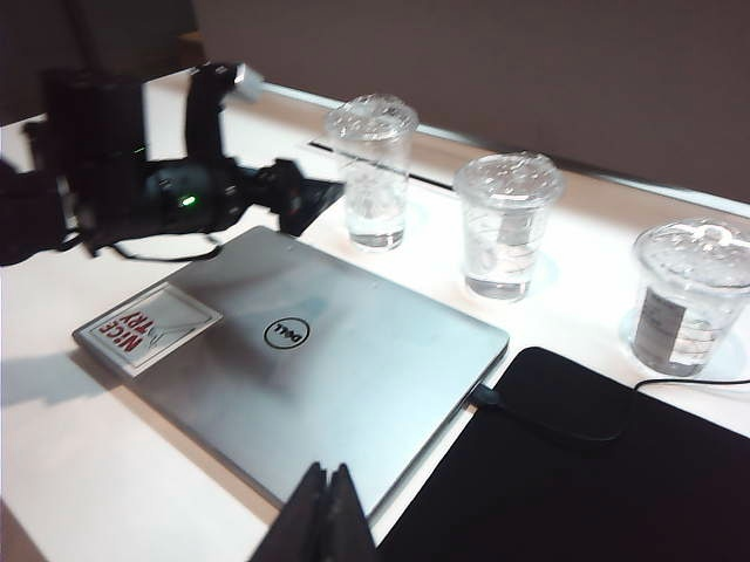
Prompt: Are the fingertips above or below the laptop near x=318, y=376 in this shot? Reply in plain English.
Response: In the shot, the fingertips are below the laptop near x=318, y=376.

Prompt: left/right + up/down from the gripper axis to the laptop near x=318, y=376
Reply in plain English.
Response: Go 48 millimeters to the left and 209 millimeters down.

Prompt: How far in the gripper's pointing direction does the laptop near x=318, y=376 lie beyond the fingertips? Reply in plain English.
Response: Still 262 millimeters.

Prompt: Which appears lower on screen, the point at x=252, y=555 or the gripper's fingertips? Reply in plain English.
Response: In the frame, the point at x=252, y=555 appears lower than the gripper's fingertips.

